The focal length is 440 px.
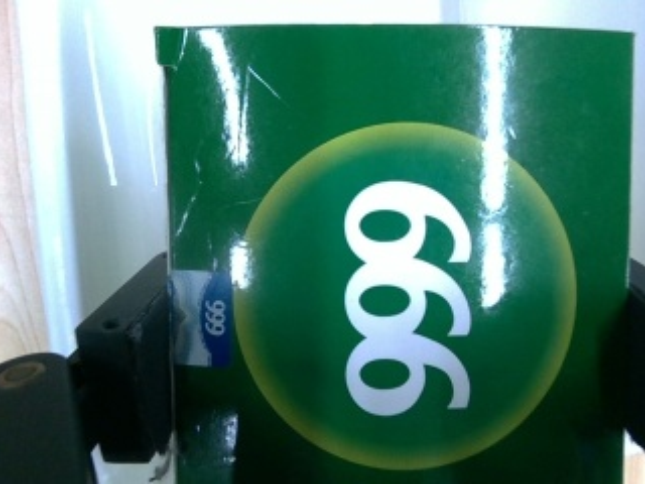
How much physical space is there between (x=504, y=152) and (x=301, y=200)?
0.033 meters

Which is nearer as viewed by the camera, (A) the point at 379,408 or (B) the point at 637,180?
(A) the point at 379,408

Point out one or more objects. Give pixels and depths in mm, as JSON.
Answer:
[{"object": "glossy green box", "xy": [398, 263], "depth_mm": 71}]

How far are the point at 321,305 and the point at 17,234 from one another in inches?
7.94

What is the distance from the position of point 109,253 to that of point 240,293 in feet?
0.566

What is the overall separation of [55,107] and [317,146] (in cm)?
19.6

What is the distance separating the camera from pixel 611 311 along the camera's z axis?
0.071 metres

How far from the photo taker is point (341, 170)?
0.070 metres

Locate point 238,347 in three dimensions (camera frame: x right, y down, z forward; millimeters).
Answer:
(-14, 18, 74)

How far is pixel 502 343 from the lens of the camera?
71mm

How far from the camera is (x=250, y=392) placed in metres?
0.074

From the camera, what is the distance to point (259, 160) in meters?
0.071

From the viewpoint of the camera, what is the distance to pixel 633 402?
7.2cm

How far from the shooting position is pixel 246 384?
0.244 ft

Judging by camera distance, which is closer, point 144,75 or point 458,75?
point 458,75

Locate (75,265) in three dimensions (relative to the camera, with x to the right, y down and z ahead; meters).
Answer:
(-0.119, 0.011, 0.218)

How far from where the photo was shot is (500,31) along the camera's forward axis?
0.066 m

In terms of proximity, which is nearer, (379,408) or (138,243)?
(379,408)
